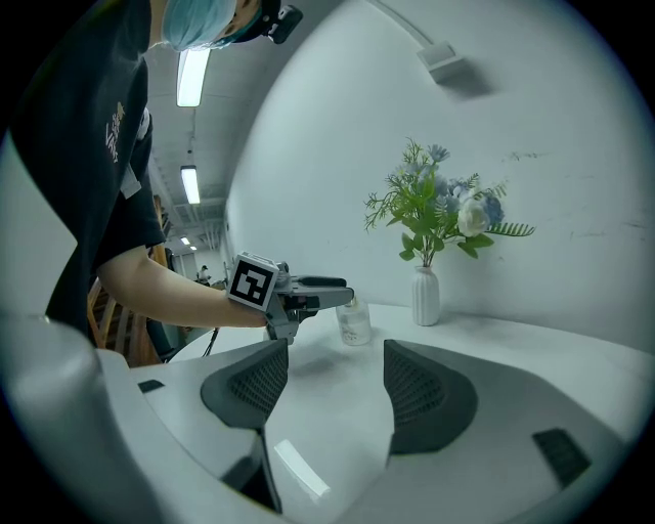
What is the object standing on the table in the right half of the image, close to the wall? It is a white vase holding flowers and green foliage.
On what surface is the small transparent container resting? The small transparent container is resting on the white table.
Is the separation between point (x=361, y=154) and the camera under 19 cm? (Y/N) N
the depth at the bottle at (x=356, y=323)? Depth: 30.3 cm.
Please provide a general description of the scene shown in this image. A person wearing a dark short-sleeved shirt and a face mask stands at the left, reaching over a white table with a gripper device that bears a black-and-white marker. Several items stand on the table against a plain white wall, including an arrangement of flowers and a small clear container. The dark jaws of another gripper are visible in the foreground.
